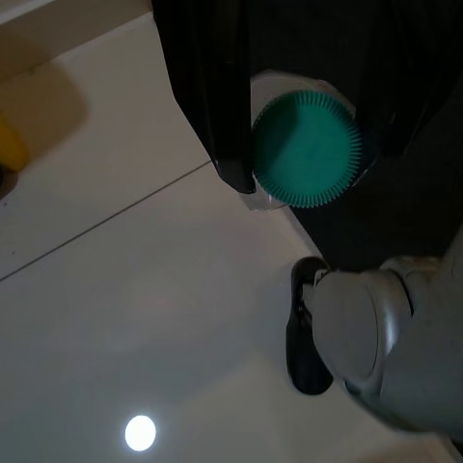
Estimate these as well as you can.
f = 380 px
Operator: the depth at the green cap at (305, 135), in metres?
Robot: 0.095m from the camera.
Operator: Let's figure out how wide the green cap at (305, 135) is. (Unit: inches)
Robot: Just about 1.1in.
